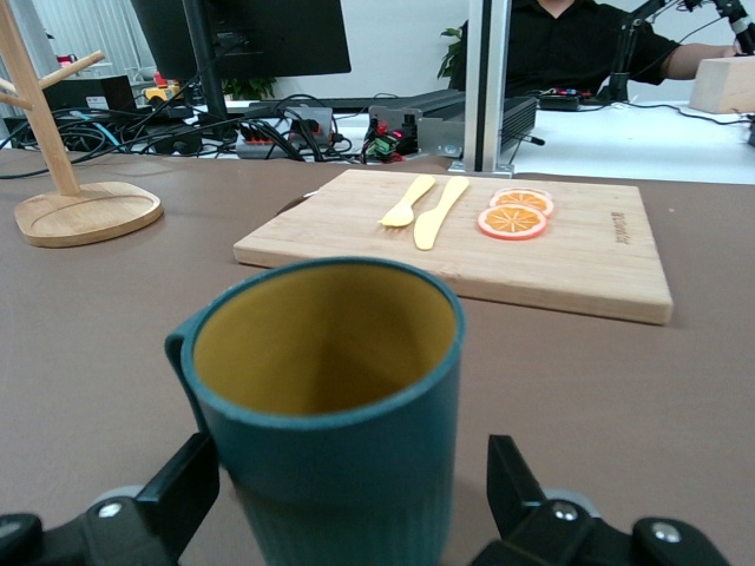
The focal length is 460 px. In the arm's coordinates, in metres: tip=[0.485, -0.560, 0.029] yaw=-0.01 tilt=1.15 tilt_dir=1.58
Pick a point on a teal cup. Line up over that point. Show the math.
Teal cup: at (319, 368)
Going straight down, the gripper lands at: (359, 518)
Gap right in the image ≈ -0.012 m
Gap up in the image ≈ 0.029 m
Image right, in the arm's axes = (cos(yaw), sin(yaw)) = (cos(-0.01), sin(-0.01)) = (1.000, -0.010)
Image up, in the arm's axes = (-sin(yaw), cos(yaw)) = (0.010, 1.000)
Move = gap right * image right + gap up * image up = -0.012 * (1.000, -0.010) + 0.029 * (0.010, 1.000) = (-0.012, 0.029) m
Goal = tip + move = (0.485, -0.560) + (-0.012, 0.029) = (0.473, -0.531) m
Distance to move = sqrt((-0.012)^2 + 0.029^2) = 0.031 m
Lined up already (within 0.02 m)? 0.031 >= 0.02, so no
